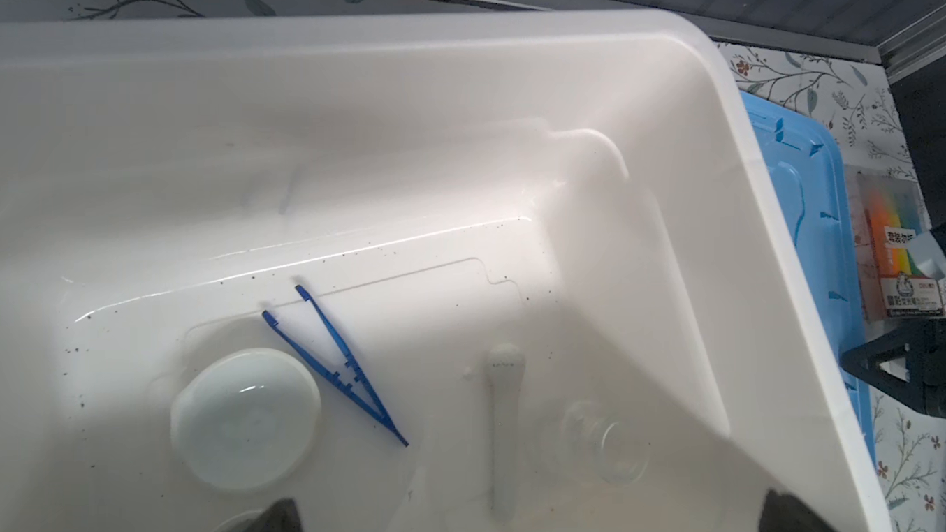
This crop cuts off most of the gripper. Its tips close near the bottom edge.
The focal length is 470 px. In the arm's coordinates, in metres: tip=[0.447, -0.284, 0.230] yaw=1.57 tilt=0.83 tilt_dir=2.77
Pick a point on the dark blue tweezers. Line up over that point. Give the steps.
Dark blue tweezers: pixel (386, 420)
Spot straight below the gripper: (400, 450)
Error right in the image: about -0.009 m
Error up in the image: about 0.016 m
Image right, in the arm's axes = (cos(yaw), sin(yaw)) = (cos(1.57), sin(1.57)) = (0.001, 1.000)
Image up, in the arm's axes = (-sin(yaw), cos(yaw)) = (-1.000, 0.001)
Move = error right * image right + error up * image up = -0.009 * (0.001, 1.000) + 0.016 * (-1.000, 0.001) = (-0.016, -0.009) m
New position = tip + move = (0.447, -0.284) + (-0.016, -0.009) = (0.431, -0.293) m
Length of the move = sqrt((-0.016)^2 + (-0.009)^2) = 0.018 m
Already lined up (within 0.02 m)? 0.018 < 0.02, so yes
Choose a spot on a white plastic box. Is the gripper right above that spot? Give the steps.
White plastic box: pixel (370, 32)
Spot straight below the gripper: (400, 450)
Error right in the image: about -0.038 m
Error up in the image: about 0.127 m
Image right, in the arm's axes = (cos(yaw), sin(yaw)) = (cos(1.57), sin(1.57)) = (0.001, 1.000)
Image up, in the arm's axes = (-sin(yaw), cos(yaw)) = (-1.000, 0.001)
Move = error right * image right + error up * image up = -0.038 * (0.001, 1.000) + 0.127 * (-1.000, 0.001) = (-0.127, -0.038) m
New position = tip + move = (0.447, -0.284) + (-0.127, -0.038) = (0.320, -0.322) m
Length of the move = sqrt((-0.127)^2 + (-0.038)^2) = 0.133 m
Lined up (within 0.02 m)? 0.133 >= 0.02, so no
